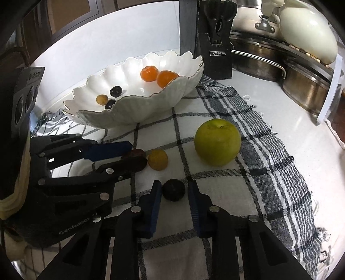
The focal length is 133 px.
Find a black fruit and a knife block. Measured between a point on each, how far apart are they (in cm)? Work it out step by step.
Black fruit: pixel (173, 190), depth ≈ 11.8 cm
Knife block: pixel (215, 43), depth ≈ 21.4 cm
Offset across the image ≈ 28.5 cm
Depth offset = 21.4 − 11.8 = 9.6 cm
Distance = √(offset across the image² + depth offset²) = √(28.5² + 9.6²) = 30.1 cm
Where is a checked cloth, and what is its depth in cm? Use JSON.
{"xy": [248, 172], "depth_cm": 12.8}
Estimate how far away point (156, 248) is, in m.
0.094
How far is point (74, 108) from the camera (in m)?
0.193
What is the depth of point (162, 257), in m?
0.087
